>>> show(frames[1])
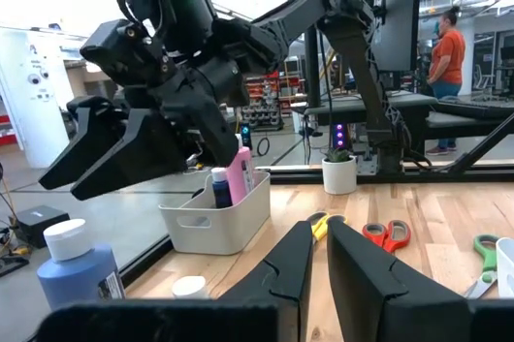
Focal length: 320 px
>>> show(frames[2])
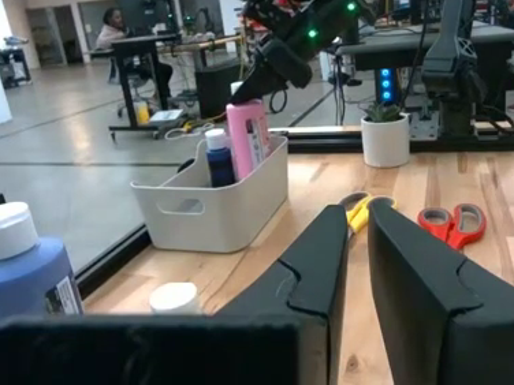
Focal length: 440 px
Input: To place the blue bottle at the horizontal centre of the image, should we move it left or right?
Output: right
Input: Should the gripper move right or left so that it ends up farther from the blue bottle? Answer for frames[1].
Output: right
